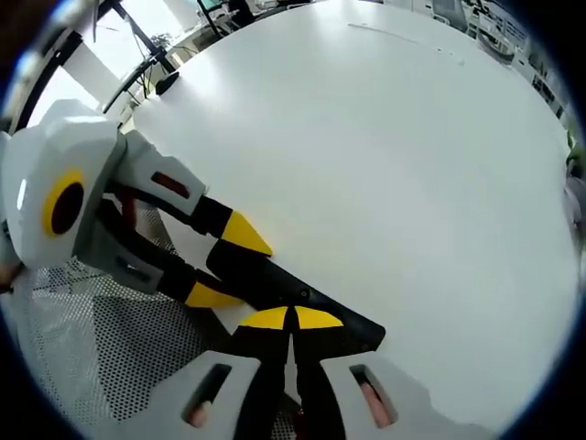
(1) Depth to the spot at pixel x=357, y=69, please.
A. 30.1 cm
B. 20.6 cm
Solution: B
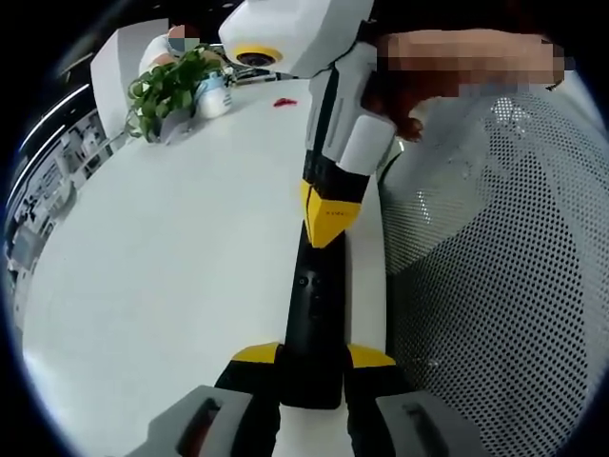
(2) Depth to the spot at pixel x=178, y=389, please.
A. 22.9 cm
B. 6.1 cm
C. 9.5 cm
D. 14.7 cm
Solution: C
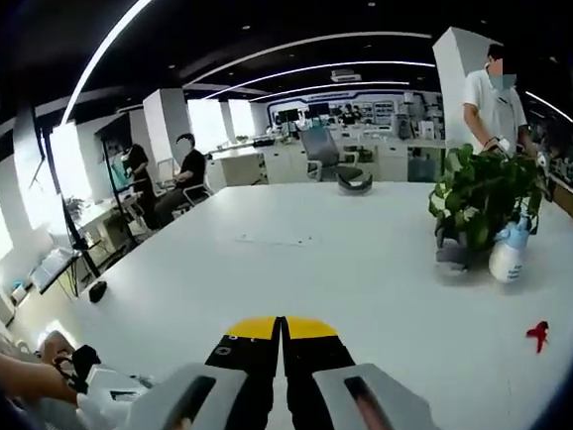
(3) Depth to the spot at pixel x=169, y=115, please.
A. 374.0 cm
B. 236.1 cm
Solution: A
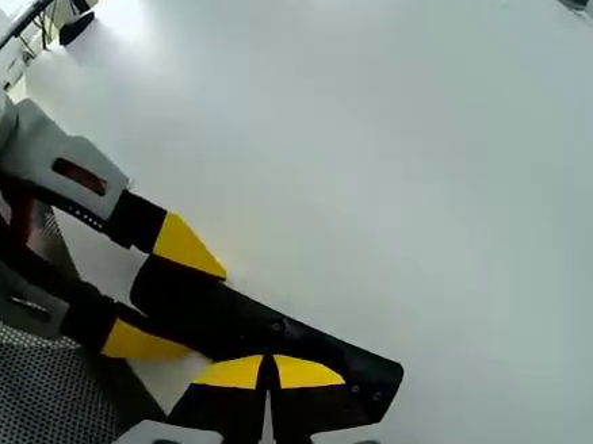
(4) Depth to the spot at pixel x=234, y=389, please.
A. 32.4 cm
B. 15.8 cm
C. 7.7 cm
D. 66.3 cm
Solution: C
